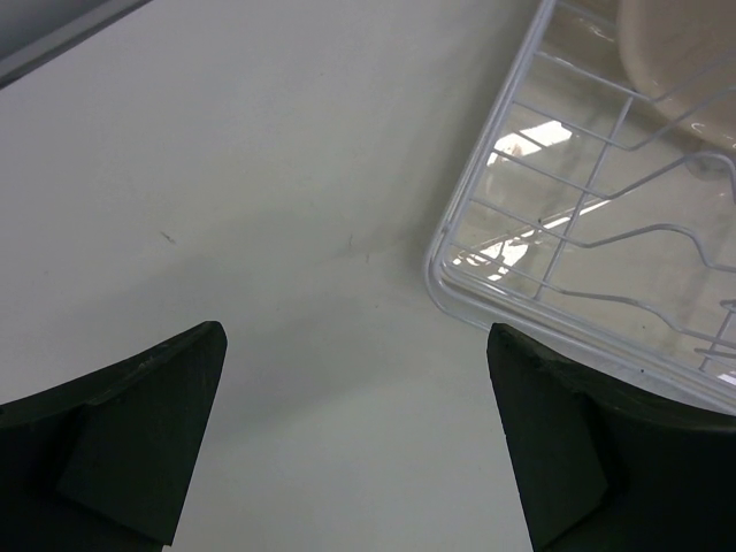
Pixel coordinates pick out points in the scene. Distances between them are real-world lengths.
The vector from pixel x=228, y=312 to pixel x=303, y=490 has a length of 0.149 m.
Judging by eye, pixel x=228, y=312 is 0.333 m from the camera.
The camera sees pixel x=303, y=490 at a depth of 0.345 m.
Of pixel x=66, y=281 and pixel x=576, y=507, the one farther from the camera is pixel x=66, y=281.
Between pixel x=121, y=27 and pixel x=66, y=281, the distance is 0.190 m.
